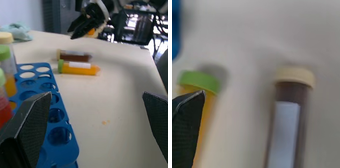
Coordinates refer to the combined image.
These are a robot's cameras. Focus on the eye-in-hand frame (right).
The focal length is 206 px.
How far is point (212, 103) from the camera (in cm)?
17.1
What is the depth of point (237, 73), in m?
0.186
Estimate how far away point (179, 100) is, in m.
0.077
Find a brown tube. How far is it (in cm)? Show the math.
Position in the image: (285, 140)
Opposite edges: (269, 133), (304, 137)
Apparent span = sqrt((304 - 269)^2 + (137 - 133)^2) = 35 px
Actual span: about 2.5 cm
Depth = focal length * actual span / apparent span = 206 * 2.5 / 35 = 14.7 cm
